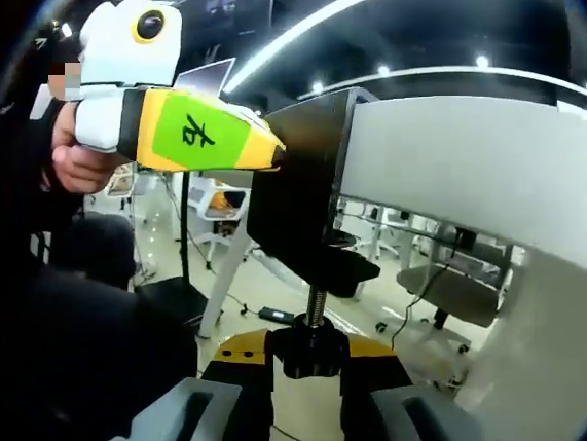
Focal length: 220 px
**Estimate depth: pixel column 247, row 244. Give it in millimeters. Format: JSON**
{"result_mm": 731}

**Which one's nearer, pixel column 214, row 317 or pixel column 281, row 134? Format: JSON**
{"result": "pixel column 281, row 134"}

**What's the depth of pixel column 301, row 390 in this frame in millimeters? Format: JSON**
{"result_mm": 647}

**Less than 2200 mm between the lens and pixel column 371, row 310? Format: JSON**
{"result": true}

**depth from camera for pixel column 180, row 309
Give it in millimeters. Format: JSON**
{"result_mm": 861}

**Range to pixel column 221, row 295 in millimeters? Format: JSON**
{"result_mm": 771}

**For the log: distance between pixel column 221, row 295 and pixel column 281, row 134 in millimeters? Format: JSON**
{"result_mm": 814}

